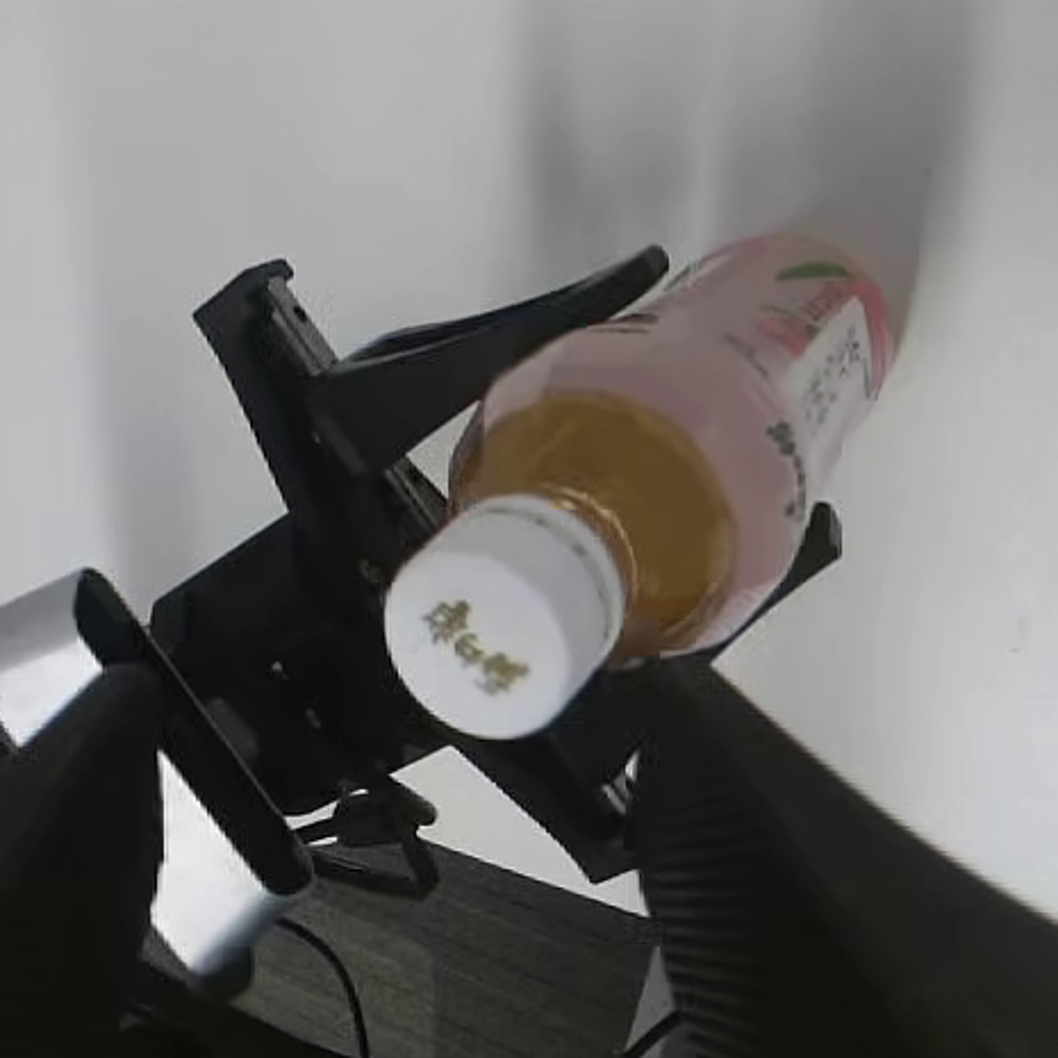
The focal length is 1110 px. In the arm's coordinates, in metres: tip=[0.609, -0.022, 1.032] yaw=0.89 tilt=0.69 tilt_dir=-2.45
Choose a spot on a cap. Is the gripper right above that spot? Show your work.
Cap: at (499, 620)
Spot straight below the gripper: (468, 694)
Gap right in the image ≈ 0.002 m
Gap up in the image ≈ 0.010 m
Image right, in the arm's axes = (cos(yaw), sin(yaw)) = (cos(0.89), sin(0.89)) = (0.629, 0.777)
Image up, in the arm's axes = (-sin(yaw), cos(yaw)) = (-0.777, 0.629)
Move = gap right × image right + gap up × image up = 0.002 × (0.629, 0.777) + 0.010 × (-0.777, 0.629) = (-0.007, 0.008) m
Goal = tip + move = (0.609, -0.022) + (-0.007, 0.008) = (0.602, -0.014) m
Length of the move = √((-0.007)² + 0.008²) = 0.011 m
Lined up (within 0.02 m)? 0.011 < 0.02, so yes
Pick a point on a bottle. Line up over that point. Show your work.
Bottle: at (704, 444)
Spot straight below the gripper: (468, 694)
Gap right in the image ≈ 0.007 m
Gap up in the image ≈ 0.022 m
Image right, in the arm's axes = (cos(yaw), sin(yaw)) = (cos(0.89), sin(0.89)) = (0.629, 0.777)
Image up, in the arm's axes = (-sin(yaw), cos(yaw)) = (-0.777, 0.629)
Move = gap right × image right + gap up × image up = 0.007 × (0.629, 0.777) + 0.022 × (-0.777, 0.629) = (-0.013, 0.019) m
Goal = tip + move = (0.609, -0.022) + (-0.013, 0.019) = (0.596, -0.003) m
Length of the move = √((-0.013)² + 0.019²) = 0.023 m
Lined up before moving (within 0.02 m)? 0.023 ≥ 0.02, so no
